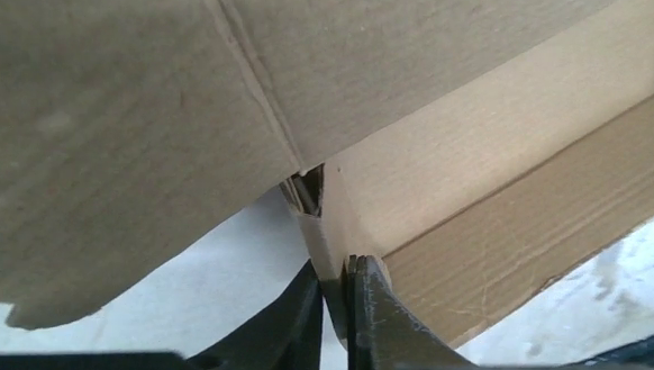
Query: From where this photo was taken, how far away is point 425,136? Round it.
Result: It's 17 cm away.
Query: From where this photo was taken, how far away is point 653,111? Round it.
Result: It's 21 cm away.
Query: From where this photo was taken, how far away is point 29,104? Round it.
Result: It's 7 cm away.
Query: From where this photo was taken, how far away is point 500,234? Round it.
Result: It's 19 cm away.
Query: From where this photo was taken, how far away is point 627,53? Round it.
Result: It's 19 cm away.
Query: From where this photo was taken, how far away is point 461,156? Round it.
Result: It's 18 cm away.
